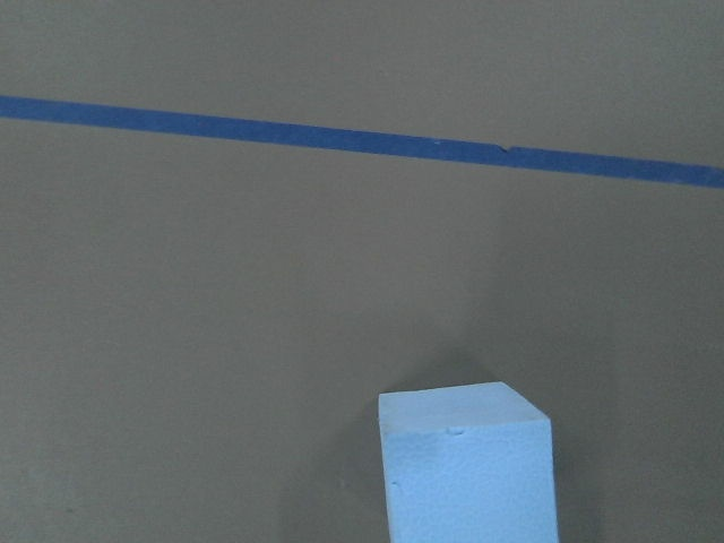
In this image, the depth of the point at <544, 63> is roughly 25 centimeters.
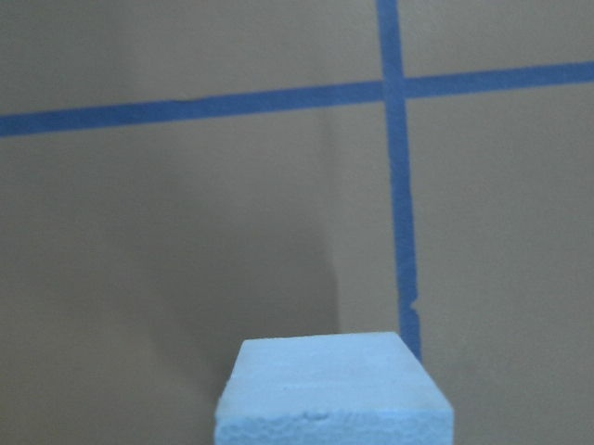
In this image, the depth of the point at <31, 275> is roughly 22 centimeters.
